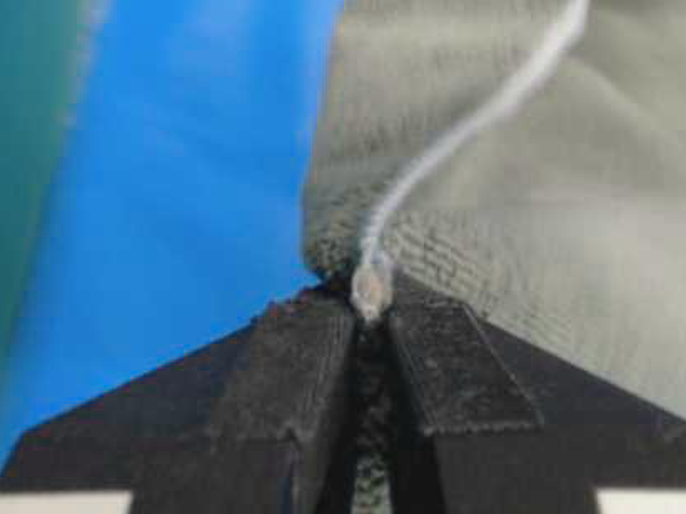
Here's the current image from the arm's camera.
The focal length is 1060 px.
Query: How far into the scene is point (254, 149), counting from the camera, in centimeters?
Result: Approx. 52.4 cm
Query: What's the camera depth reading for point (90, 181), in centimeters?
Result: Approx. 54.5 cm
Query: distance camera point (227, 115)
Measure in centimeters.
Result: Approx. 53.3 cm
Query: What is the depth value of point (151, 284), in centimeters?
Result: Approx. 51.6 cm
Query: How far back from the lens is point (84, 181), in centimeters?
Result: Approx. 54.5 cm
